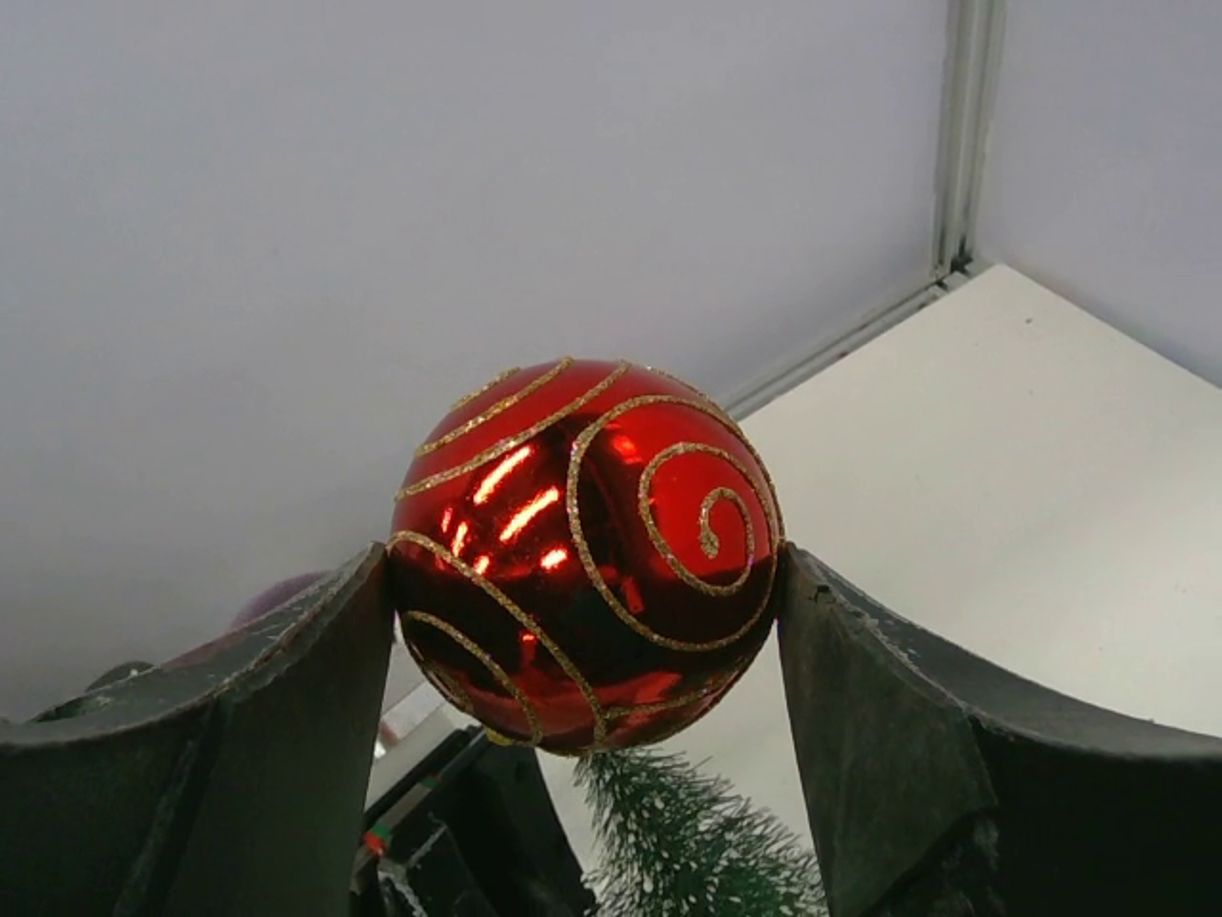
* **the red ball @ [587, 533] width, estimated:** 2.6 inches
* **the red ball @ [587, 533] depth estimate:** 4.6 inches
